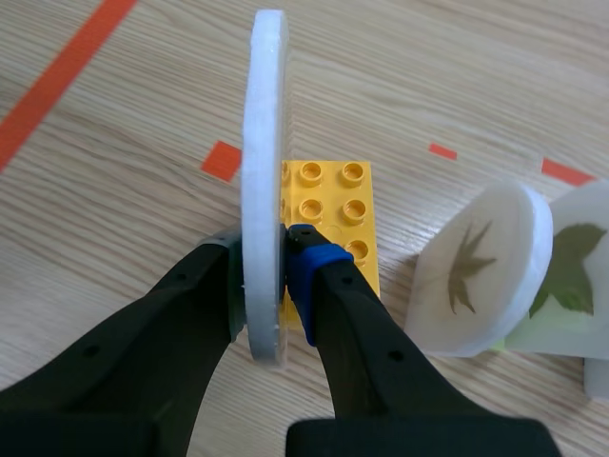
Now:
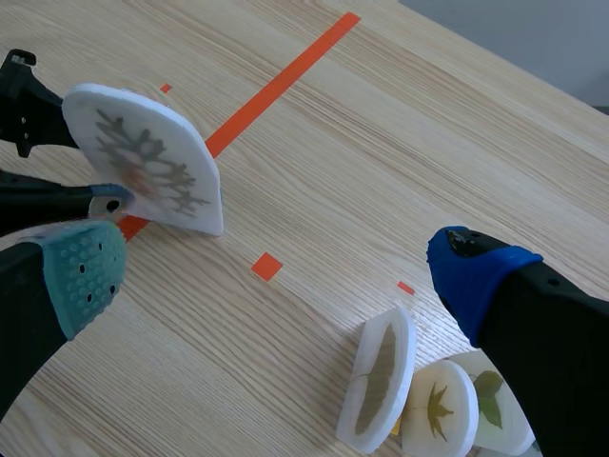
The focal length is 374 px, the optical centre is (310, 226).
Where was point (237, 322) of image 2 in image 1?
hidden
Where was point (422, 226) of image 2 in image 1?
[452, 60]
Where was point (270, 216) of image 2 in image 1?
[216, 89]
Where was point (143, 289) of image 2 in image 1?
[39, 231]
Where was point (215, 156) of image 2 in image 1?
[118, 23]
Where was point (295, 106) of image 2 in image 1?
out of view
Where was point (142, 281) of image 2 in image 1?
[35, 219]
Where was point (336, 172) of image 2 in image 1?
[303, 11]
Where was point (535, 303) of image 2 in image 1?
on the gripper
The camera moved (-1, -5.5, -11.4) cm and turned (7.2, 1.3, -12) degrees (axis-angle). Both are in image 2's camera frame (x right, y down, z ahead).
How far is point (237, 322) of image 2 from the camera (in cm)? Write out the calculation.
Match in image 1: hidden, so can't triangulate
Estimated depth ~ 30.4 cm
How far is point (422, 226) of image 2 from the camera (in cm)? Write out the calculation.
Match in image 1: (452, 60)
Lens distortion: small
With the camera's turn undone = (452, 60) rotated by (-7.2, -1.3, 12) degrees = (462, 144)
Shift in y = 144 - 226 = -82 px
Pixels from centre = 144 - 226 = -82 px
Depth = (focal length * move down - pixels from centre * move ahead) / shift = (374 * (-5.5) - (-82) * (-11.4)) / (-82) = (-2057 - 934.8) / (-82) = -2991.8 / (-82) = 36.5 cm
